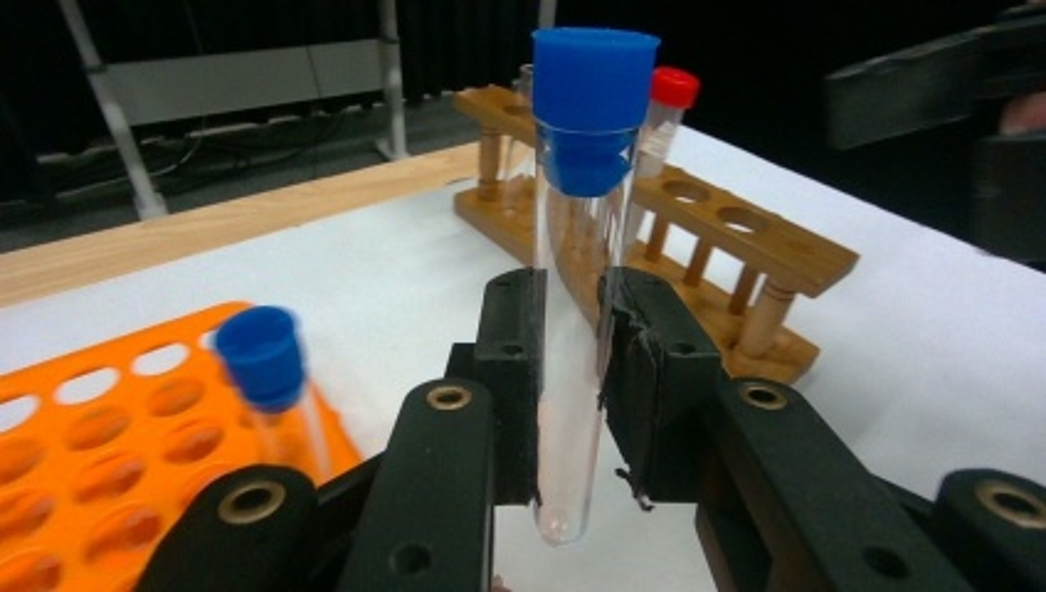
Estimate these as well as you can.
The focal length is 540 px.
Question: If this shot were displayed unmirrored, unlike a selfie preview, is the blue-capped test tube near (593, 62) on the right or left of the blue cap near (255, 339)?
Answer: Right

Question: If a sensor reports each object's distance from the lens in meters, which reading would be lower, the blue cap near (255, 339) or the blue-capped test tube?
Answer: The blue-capped test tube

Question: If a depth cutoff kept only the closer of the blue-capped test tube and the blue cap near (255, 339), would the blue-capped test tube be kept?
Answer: Yes

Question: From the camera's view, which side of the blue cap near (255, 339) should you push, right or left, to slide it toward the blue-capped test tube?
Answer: Left

